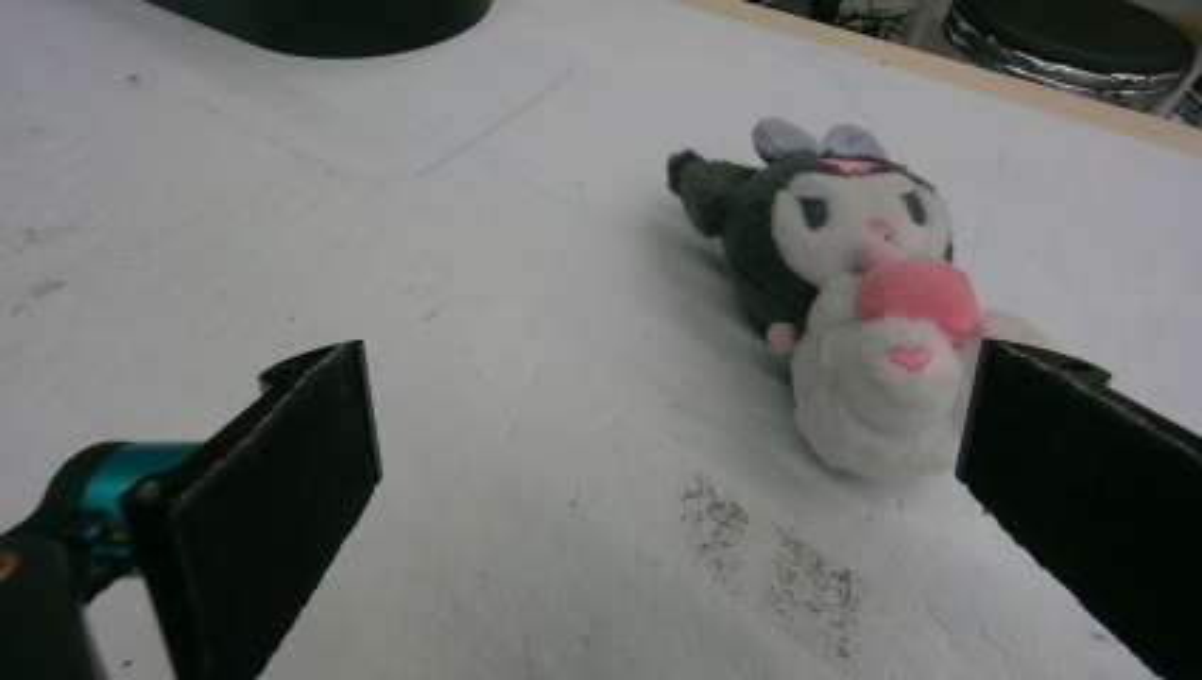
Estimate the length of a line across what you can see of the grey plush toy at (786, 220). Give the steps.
Real span: about 5.3 cm
Endpoints: (726, 256), (888, 162)
Span in the image = sqrt((888 - 726)^2 + (256 - 162)^2) = 187 px
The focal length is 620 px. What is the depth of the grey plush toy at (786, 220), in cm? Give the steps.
Distance from the camera = focal length * real span / span in the image = 620 * 5.3 / 187 = 17.6 cm
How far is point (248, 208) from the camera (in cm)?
23.2
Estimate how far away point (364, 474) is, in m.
0.087
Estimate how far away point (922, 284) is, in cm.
14.0
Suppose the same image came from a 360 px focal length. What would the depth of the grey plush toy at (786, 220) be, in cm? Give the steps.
Distance from the camera = focal length * real span / span in the image = 360 * 5.3 / 187 = 10.2 cm
